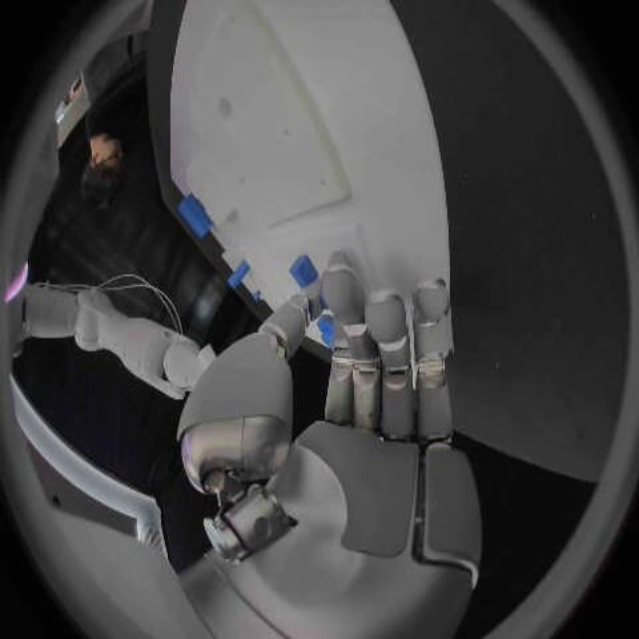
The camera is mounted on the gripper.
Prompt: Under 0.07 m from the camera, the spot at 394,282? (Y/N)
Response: N.

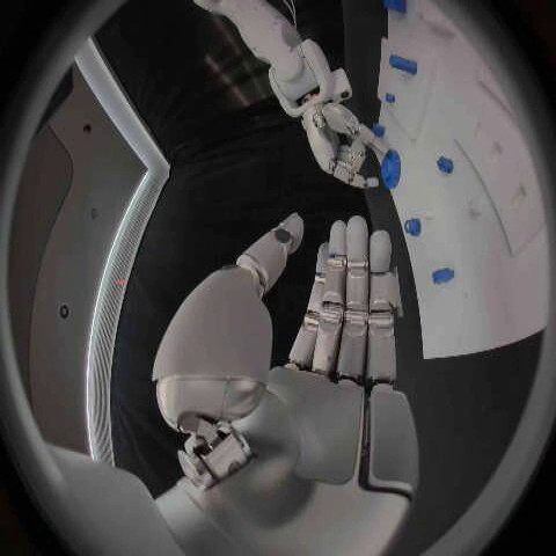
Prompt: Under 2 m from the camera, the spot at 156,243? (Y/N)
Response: Y.

